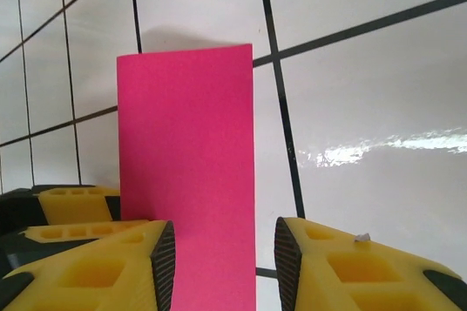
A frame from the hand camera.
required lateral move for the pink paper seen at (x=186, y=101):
left
